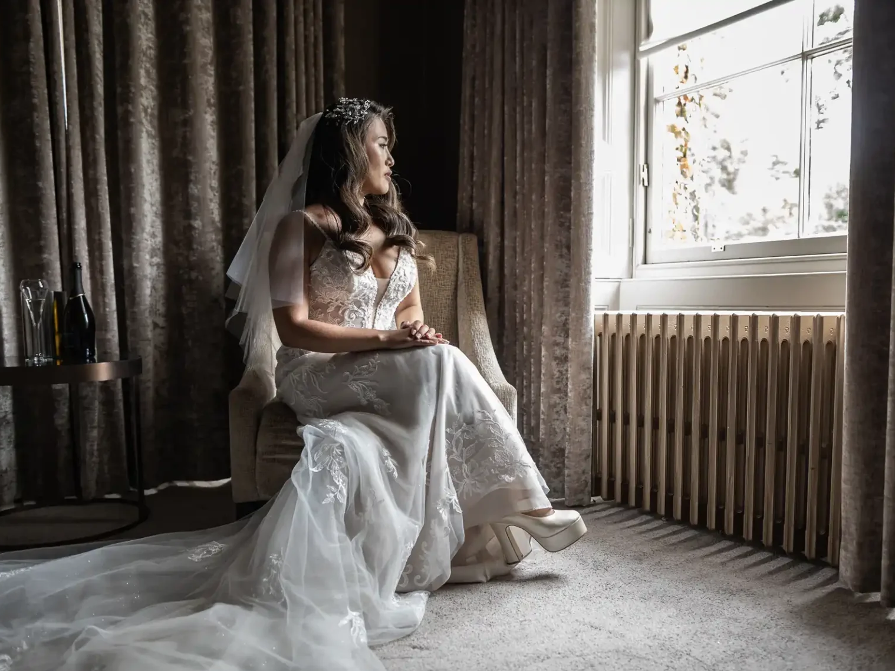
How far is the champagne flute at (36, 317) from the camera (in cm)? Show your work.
Edge pixels: (35, 279), (43, 365)
Actual size: about 29.2 cm
Size in pixels = sqrt((43 - 35)^2 + (365 - 279)^2) = 86 px
Focal length: about 740 px
Depth = focal length * actual size / size in pixels = 740 * 29.2 / 86 = 251.3 cm
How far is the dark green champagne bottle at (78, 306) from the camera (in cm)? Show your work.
Edge pixels: (80, 262), (80, 363)
Actual size: about 34.0 cm
Size in pixels = 363 - 262 = 101 px
Depth = focal length * actual size / size in pixels = 740 * 34.0 / 101 = 249.1 cm
